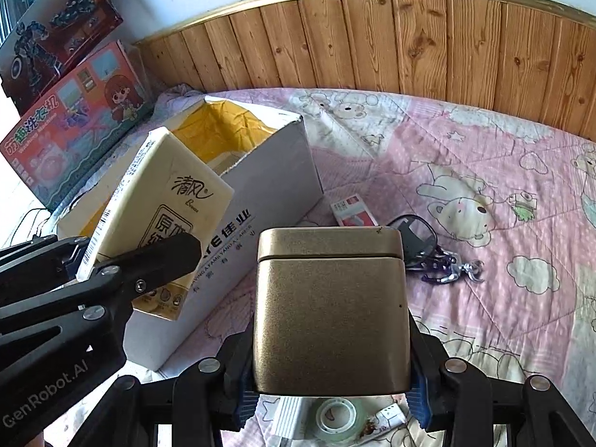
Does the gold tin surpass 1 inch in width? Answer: yes
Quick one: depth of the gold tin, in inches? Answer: 3.2 inches
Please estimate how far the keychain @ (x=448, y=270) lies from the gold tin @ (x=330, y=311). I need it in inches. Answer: 8.9 inches
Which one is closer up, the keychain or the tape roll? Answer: the tape roll
